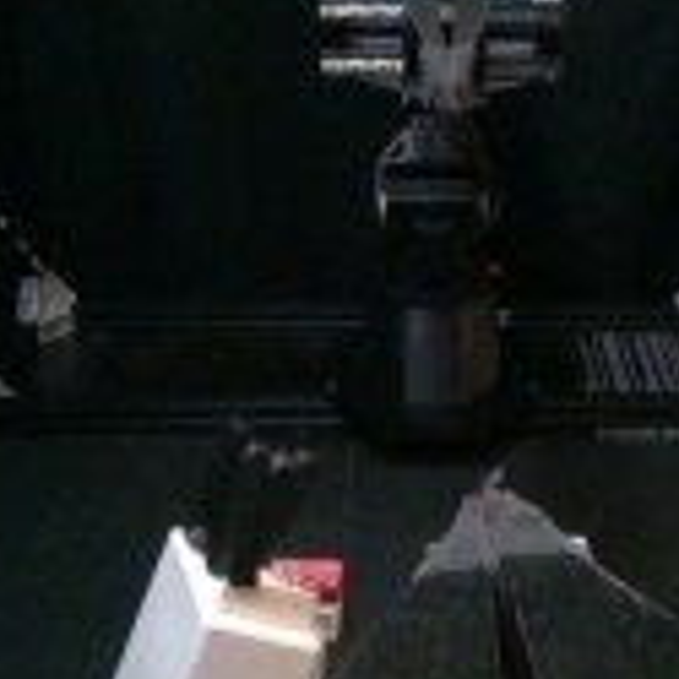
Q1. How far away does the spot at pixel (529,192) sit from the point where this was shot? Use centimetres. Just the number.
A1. 91.4

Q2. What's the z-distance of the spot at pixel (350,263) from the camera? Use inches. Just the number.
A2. 39.0

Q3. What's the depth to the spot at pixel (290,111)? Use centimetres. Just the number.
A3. 95.0

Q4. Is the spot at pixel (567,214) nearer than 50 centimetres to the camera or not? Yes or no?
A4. No

